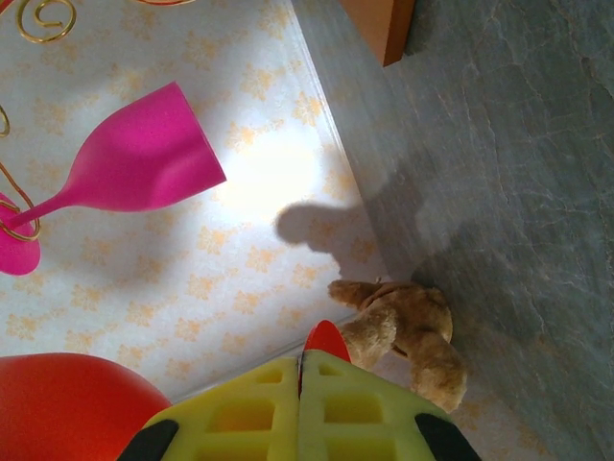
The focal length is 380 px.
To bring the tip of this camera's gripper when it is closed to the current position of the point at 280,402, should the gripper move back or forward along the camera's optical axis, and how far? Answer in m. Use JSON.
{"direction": "back", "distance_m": 0.026}

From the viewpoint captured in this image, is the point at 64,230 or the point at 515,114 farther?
the point at 64,230

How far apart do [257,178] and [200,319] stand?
29.7 cm

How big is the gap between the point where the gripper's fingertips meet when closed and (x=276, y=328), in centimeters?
69.7

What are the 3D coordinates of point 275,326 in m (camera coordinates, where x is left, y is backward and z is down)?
(0.054, -0.767, 0.192)

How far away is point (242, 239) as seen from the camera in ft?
2.27

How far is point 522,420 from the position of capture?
0.42 metres

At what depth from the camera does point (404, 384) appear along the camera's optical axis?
63.0cm

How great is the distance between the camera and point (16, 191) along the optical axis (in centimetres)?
55.6

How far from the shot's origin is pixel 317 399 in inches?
2.70

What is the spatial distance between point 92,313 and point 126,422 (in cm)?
64.7

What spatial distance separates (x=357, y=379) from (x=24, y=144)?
68.3 centimetres

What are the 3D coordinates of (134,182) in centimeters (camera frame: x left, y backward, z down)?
(11.7, -26.4, -3.4)

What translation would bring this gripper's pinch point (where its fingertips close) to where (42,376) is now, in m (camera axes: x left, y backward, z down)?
(0.097, -0.044, 0.019)

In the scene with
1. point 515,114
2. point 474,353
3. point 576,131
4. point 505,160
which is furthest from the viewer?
point 474,353

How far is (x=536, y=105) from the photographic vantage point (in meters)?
0.20

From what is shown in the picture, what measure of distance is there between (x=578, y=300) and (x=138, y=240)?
2.044 feet

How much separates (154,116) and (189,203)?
0.41 meters

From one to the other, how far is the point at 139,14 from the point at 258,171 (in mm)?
289

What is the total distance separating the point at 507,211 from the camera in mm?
274

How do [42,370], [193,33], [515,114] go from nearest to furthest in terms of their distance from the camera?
[42,370] → [515,114] → [193,33]

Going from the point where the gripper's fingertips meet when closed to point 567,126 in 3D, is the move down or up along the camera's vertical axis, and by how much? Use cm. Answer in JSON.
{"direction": "up", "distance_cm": 8.8}

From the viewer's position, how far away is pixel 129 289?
681 mm

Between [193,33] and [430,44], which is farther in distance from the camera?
[193,33]

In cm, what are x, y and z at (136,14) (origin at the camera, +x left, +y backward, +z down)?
(24.2, -54.6, -31.6)

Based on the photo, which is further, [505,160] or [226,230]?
[226,230]

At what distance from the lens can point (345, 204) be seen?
0.70 m
